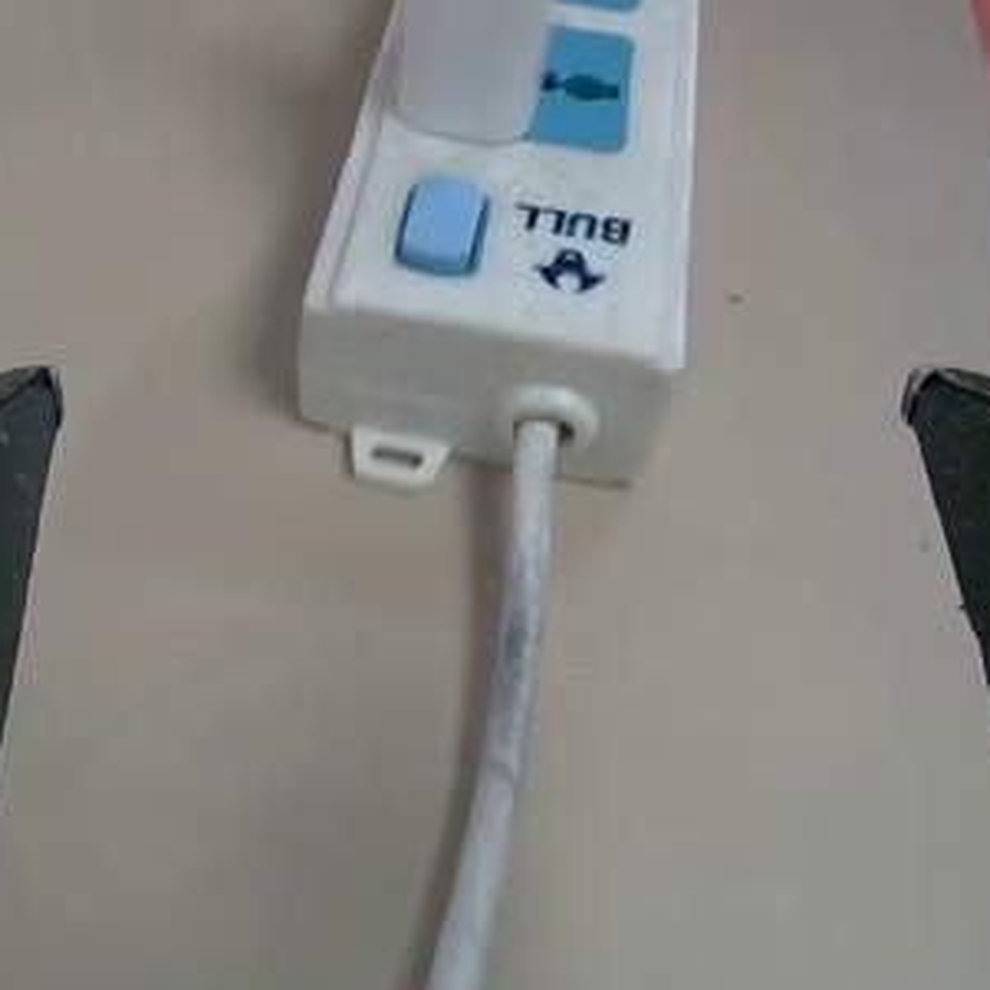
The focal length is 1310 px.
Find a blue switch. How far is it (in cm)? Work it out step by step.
Location: (445, 208)
Opposite edges: (402, 217), (483, 234)
Size in pixels = √((483 - 402)² + (234 - 217)²) = 83 px
Real size ≈ 1.2 cm
Distance from the camera = focal length · real size / size in pixels = 1310 · 1.2 / 83 = 18.9 cm
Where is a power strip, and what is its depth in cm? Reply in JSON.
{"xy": [498, 284], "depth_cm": 19.3}
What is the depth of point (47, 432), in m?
0.10
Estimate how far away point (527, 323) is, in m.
0.19
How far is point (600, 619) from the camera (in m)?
0.20
